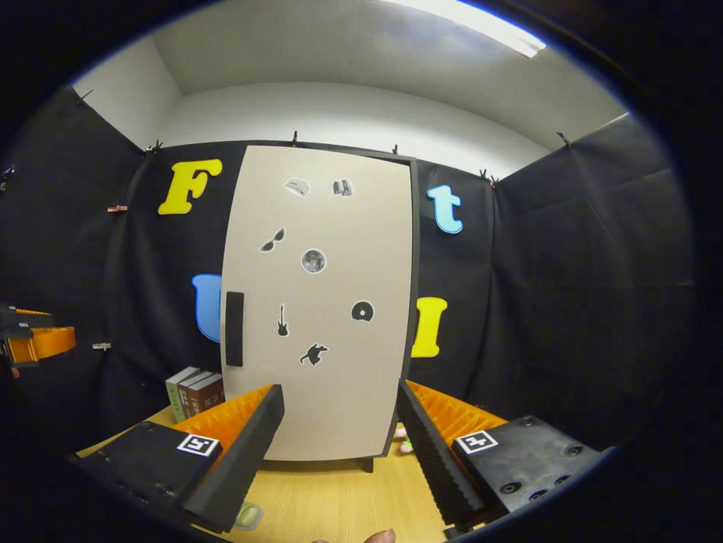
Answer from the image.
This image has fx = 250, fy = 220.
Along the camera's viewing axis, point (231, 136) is 0.952 m out.
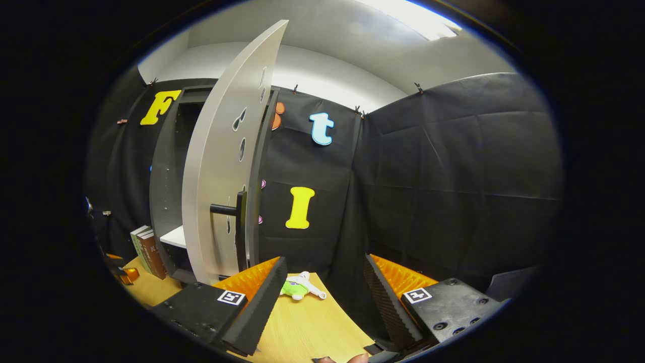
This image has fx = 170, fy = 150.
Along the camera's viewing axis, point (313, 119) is 1.137 m out.
